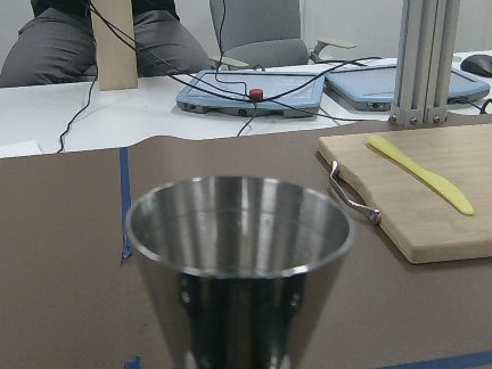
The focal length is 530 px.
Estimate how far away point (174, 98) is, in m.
1.201
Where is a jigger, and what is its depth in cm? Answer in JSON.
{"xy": [253, 309], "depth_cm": 17.1}
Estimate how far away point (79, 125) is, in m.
1.064
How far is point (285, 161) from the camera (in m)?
0.627
